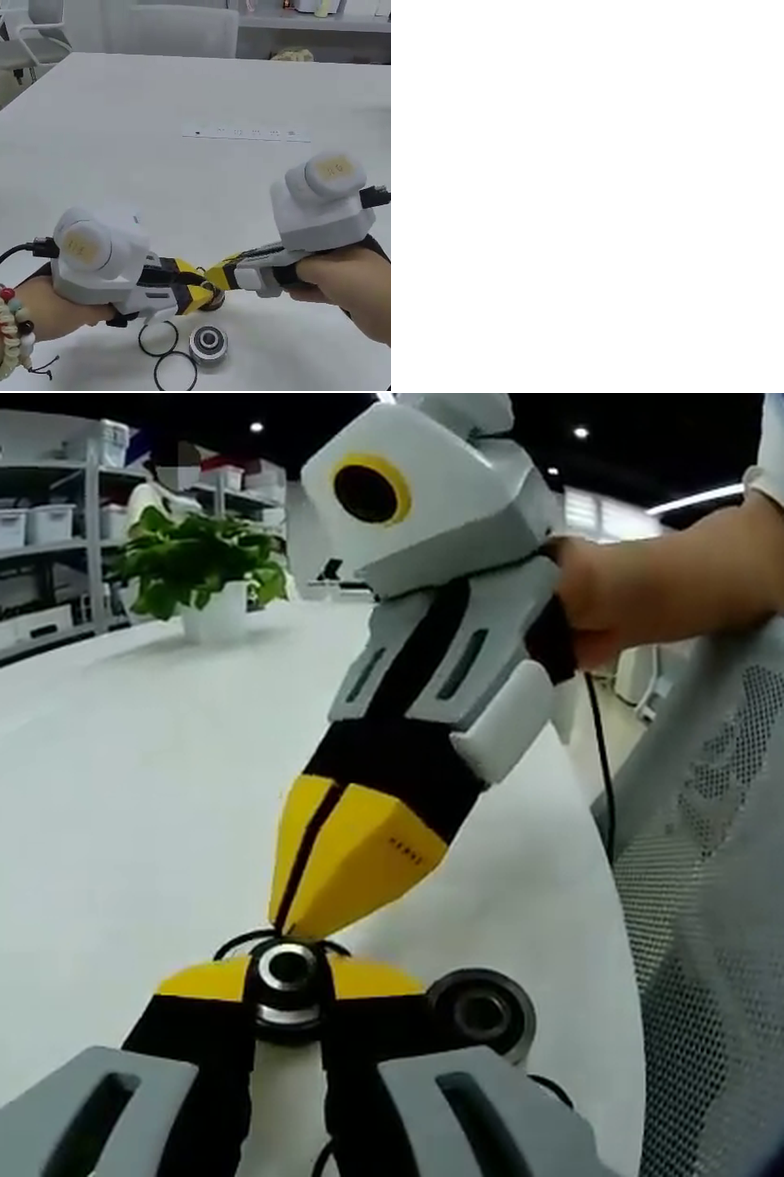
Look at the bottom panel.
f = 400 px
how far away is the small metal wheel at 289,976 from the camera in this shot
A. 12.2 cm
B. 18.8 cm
A
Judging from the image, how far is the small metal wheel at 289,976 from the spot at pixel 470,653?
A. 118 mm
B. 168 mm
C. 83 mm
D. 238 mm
A
